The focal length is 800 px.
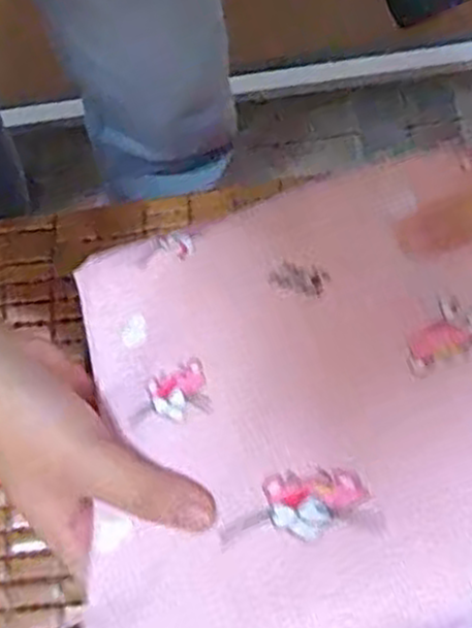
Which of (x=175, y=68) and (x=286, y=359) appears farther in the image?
(x=175, y=68)

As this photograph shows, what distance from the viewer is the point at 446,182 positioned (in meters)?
0.341

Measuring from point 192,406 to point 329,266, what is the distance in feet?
0.266

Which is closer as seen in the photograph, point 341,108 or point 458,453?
point 458,453

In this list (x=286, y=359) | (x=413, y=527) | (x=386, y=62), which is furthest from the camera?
(x=386, y=62)

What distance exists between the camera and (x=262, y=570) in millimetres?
315

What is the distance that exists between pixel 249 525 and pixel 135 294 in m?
0.110

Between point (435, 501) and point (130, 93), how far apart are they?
1.447ft

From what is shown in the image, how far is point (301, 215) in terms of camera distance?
1.121ft

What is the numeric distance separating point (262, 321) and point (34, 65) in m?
0.530

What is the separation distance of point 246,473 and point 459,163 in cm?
15.8

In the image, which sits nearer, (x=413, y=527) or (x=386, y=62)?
(x=413, y=527)

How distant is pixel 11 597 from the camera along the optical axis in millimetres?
509

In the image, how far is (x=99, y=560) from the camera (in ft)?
1.088

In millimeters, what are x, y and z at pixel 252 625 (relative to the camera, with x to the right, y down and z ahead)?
(6, 109, 312)

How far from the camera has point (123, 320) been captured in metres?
0.363

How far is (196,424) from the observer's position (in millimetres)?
339

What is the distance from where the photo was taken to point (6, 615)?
0.506 m

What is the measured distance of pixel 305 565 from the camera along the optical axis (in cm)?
31.0

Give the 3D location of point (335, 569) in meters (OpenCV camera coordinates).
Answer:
(0.035, 0.088, 0.305)

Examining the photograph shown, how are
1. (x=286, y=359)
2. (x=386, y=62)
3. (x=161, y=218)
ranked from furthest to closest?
(x=386, y=62) → (x=161, y=218) → (x=286, y=359)

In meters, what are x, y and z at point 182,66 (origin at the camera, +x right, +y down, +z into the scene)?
(-0.042, -0.192, 0.595)

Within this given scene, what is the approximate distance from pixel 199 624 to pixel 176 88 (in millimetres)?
421
